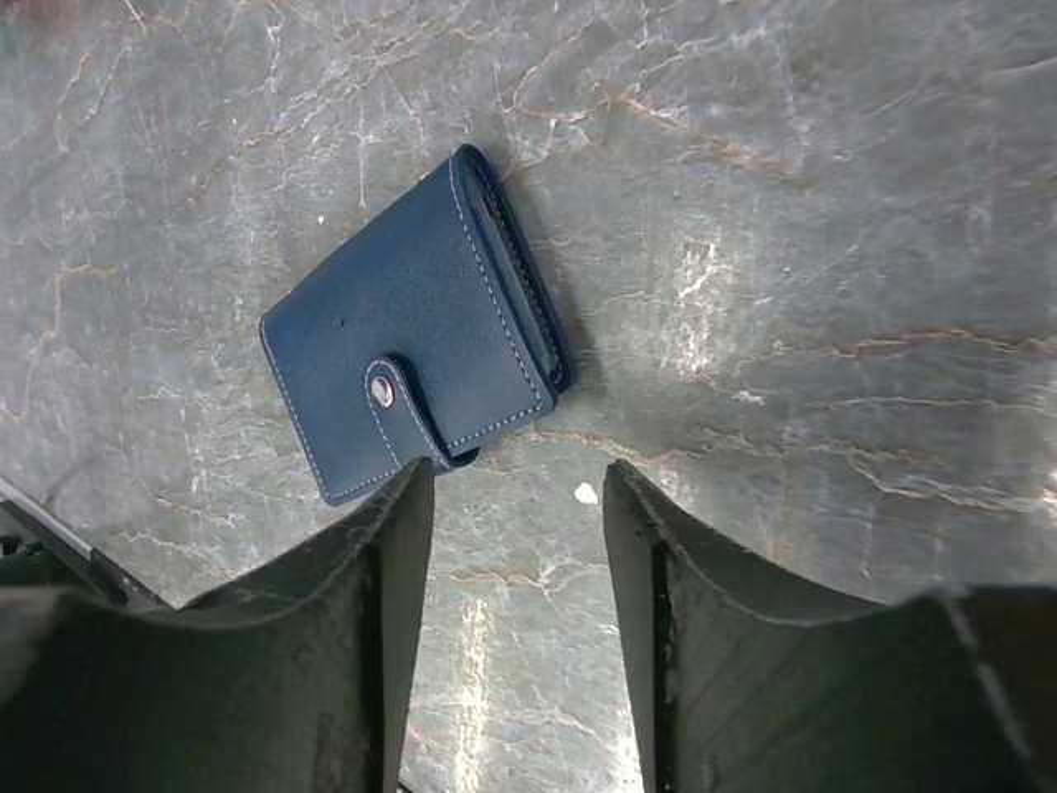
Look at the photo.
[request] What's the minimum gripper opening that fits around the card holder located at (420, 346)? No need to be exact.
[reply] 76mm
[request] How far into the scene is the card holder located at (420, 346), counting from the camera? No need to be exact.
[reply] 186mm
